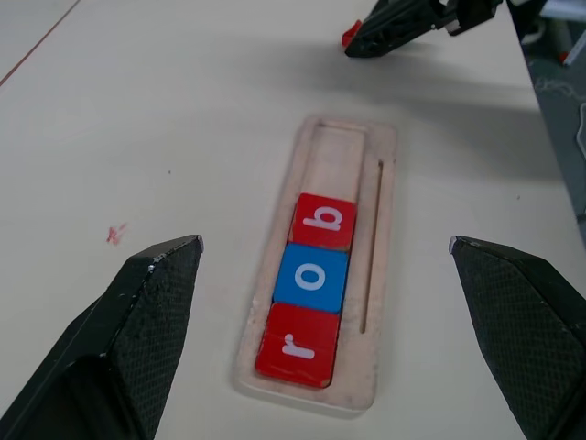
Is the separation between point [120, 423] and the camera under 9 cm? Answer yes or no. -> Yes
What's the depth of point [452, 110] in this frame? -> About 24.2 cm
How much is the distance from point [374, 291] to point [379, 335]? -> About 2.0 cm
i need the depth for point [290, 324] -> About 15.6 cm
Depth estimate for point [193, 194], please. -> About 19.9 cm
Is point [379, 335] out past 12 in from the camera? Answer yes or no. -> No
